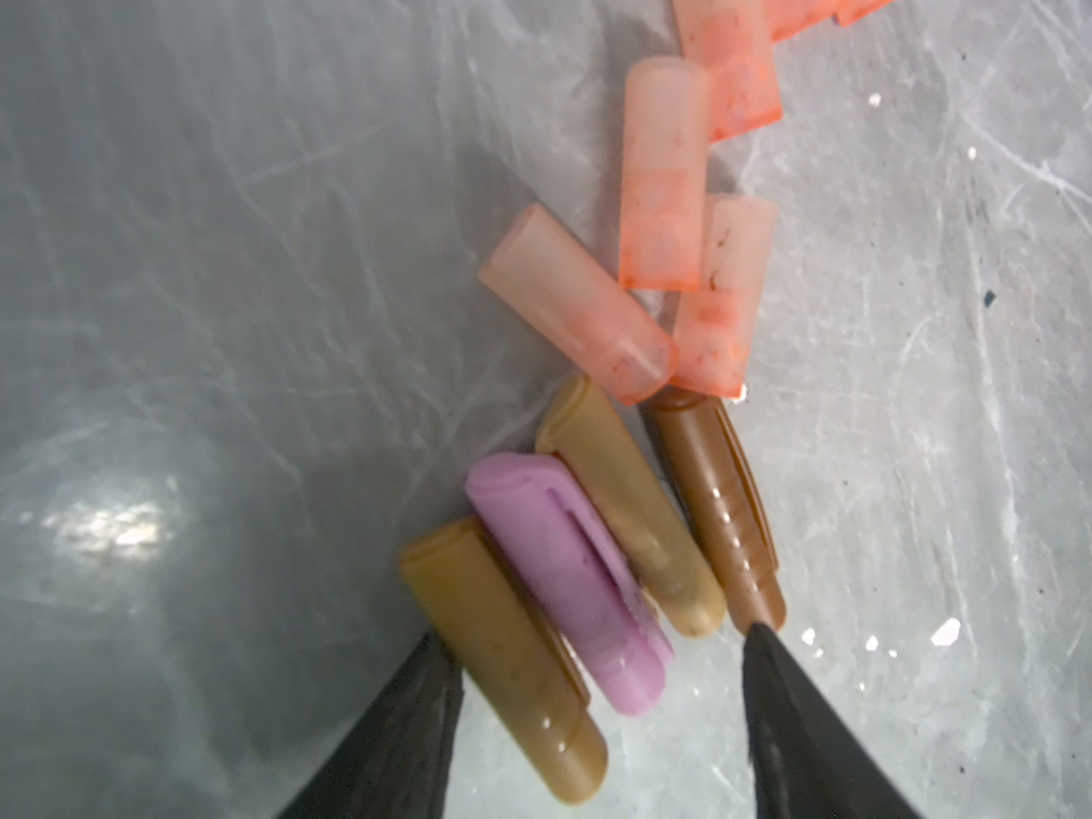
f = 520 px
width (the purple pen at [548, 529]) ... 1.7 cm
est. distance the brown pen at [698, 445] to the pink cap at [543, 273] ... 4.4 cm
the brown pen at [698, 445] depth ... 10.4 cm
